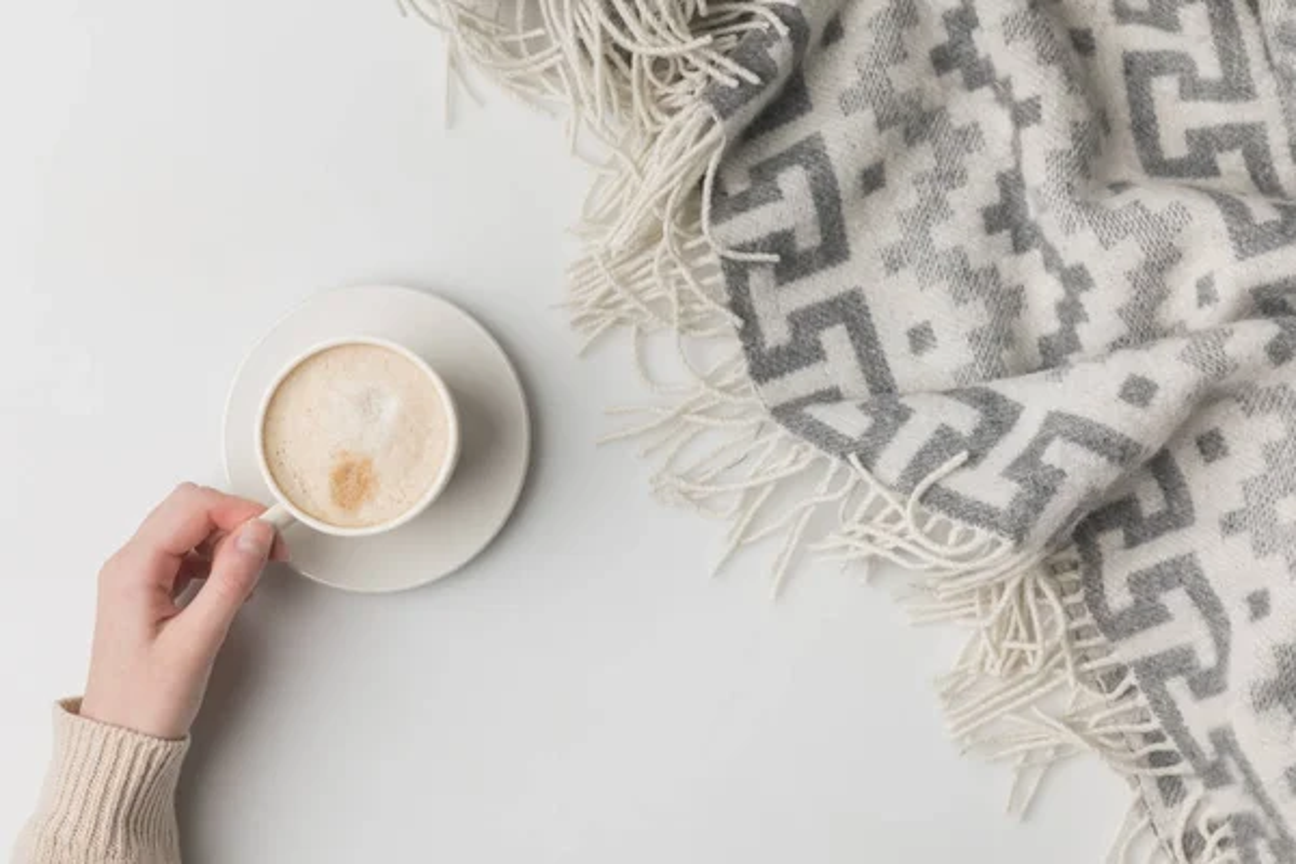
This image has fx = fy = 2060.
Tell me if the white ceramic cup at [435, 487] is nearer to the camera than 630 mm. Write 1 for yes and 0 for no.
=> 0
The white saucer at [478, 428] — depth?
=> about 1009 mm
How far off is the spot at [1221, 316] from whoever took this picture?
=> about 992 mm
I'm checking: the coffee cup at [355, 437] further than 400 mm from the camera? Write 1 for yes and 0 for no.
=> 1
